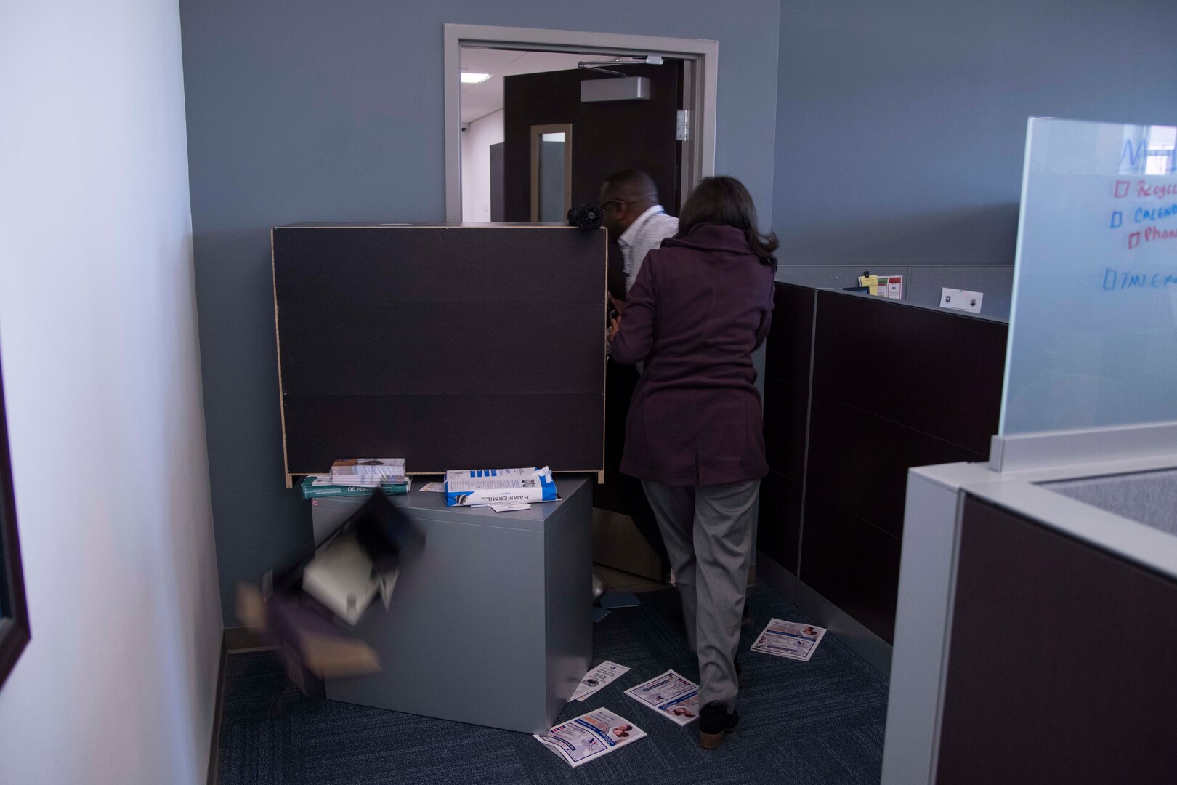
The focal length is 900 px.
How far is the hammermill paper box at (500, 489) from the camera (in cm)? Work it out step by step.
Opposite edges: (445, 489), (555, 484)
True size ≈ 28.3 cm
Apparent size = √((555 - 445)² + (489 - 484)²) = 110 px
Distance from the camera = focal length · true size / apparent size = 900 · 28.3 / 110 = 231.5 cm
